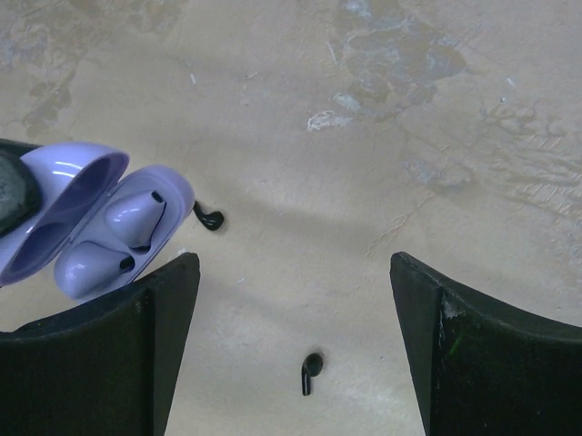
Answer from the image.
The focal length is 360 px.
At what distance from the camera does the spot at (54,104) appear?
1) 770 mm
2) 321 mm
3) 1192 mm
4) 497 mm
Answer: 2)
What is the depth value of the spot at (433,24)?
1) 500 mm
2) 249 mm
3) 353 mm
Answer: 2)
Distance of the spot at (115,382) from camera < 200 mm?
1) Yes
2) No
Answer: 1)
